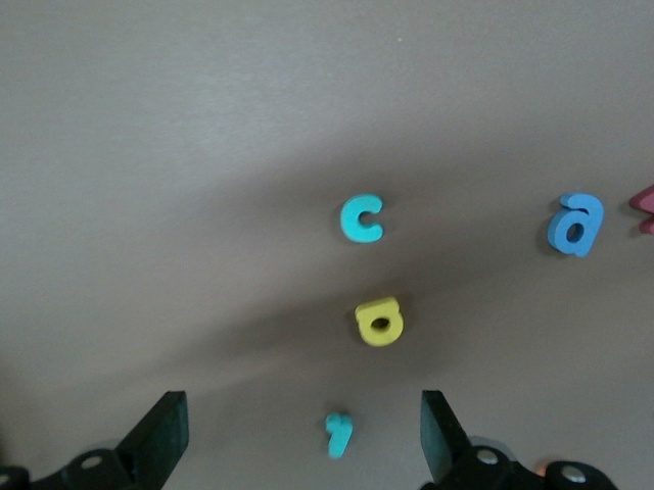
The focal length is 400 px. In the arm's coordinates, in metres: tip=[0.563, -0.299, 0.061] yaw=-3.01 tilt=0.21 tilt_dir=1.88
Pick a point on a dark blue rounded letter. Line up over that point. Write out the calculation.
Dark blue rounded letter: at (575, 225)
Where the gripper would land: (307, 325)
Offset right in the image ≈ 0.149 m
Offset up in the image ≈ 0.055 m
Image right, in the arm's axes = (cos(yaw), sin(yaw)) = (cos(-3.01), sin(-3.01)) = (-0.991, -0.131)
Image up, in the arm's axes = (-sin(yaw), cos(yaw)) = (0.131, -0.991)
Move = offset right × image right + offset up × image up = 0.149 × (-0.991, -0.131) + 0.055 × (0.131, -0.991) = (-0.140, -0.074) m
Target = tip + move = (0.563, -0.299) + (-0.140, -0.074) = (0.423, -0.373) m
Distance to move = √((-0.140)² + (-0.074)²) = 0.158 m
Lined up before the move (within 0.02 m)? 0.158 ≥ 0.02, so no
